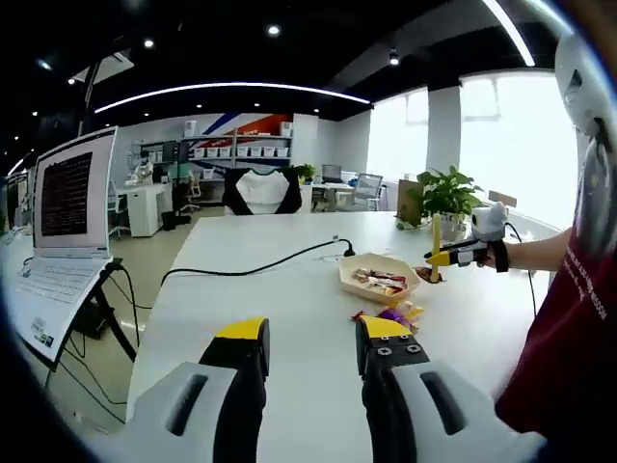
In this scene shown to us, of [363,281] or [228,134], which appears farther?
[228,134]

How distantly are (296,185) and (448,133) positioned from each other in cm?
239.5

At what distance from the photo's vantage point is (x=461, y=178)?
0.798 metres

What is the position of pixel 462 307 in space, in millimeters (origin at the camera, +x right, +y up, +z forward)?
(349, -184, 359)

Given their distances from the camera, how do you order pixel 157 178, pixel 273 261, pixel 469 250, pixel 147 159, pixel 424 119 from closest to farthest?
pixel 469 250 → pixel 273 261 → pixel 424 119 → pixel 147 159 → pixel 157 178

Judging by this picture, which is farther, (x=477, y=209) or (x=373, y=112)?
(x=373, y=112)

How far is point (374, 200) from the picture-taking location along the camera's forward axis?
103.87 inches

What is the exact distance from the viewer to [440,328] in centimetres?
30.4

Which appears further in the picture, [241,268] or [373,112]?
[373,112]

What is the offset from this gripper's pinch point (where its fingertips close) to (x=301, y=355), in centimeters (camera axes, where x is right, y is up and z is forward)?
(-1.7, -13.9, 13.8)

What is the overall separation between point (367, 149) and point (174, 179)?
162.02 inches

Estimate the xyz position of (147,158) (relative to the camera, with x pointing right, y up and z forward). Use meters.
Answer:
(-3.610, 1.516, 3.057)

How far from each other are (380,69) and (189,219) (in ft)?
13.726

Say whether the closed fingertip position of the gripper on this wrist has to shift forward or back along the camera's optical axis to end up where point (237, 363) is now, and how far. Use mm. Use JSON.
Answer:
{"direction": "back", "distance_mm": 60}

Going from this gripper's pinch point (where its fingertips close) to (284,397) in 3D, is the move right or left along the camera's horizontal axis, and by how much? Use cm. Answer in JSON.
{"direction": "left", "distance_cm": 3.5}

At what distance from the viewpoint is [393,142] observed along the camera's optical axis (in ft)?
10.855

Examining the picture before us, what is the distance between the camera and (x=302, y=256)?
0.607 metres

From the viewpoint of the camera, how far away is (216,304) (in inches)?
13.82

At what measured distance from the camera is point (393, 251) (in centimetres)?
68.3

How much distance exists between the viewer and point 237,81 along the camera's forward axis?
2.557m

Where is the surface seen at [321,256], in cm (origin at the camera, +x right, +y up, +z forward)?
(2.1, -8.2, 61.7)

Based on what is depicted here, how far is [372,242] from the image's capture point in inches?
29.79

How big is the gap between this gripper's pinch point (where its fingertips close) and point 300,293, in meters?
0.312

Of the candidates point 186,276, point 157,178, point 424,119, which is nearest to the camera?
point 186,276

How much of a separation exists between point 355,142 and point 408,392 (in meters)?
4.989

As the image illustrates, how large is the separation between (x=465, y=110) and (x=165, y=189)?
4.946 m

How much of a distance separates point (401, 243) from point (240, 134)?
4.774 m
